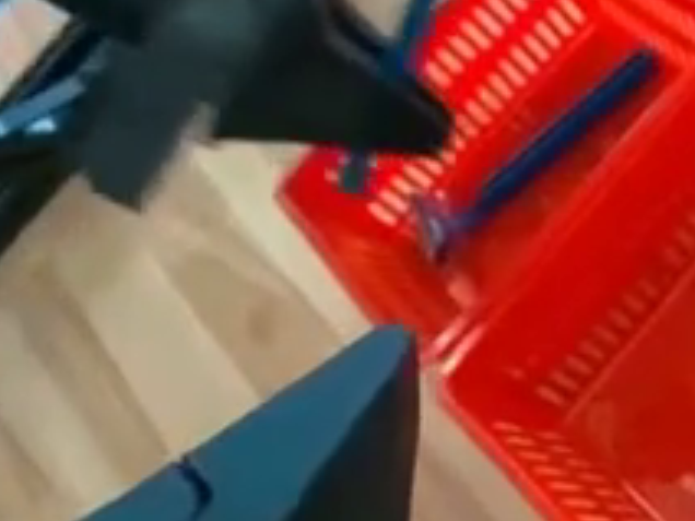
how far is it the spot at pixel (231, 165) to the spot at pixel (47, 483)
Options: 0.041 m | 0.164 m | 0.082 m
0.164 m
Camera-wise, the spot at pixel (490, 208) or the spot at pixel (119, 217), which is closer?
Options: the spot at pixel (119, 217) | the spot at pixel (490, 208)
the spot at pixel (490, 208)
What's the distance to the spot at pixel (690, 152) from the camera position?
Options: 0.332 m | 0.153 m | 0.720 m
0.332 m
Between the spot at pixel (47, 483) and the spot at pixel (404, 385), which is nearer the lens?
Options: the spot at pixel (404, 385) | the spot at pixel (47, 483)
the spot at pixel (404, 385)
